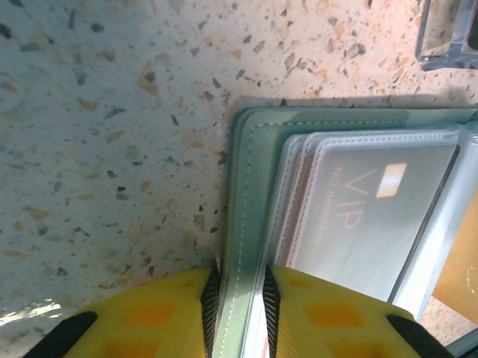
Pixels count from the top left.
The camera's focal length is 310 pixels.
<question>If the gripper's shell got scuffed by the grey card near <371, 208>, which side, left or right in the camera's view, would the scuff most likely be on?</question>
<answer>Right.</answer>
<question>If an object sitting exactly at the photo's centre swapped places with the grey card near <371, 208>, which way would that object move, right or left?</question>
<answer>Right.</answer>
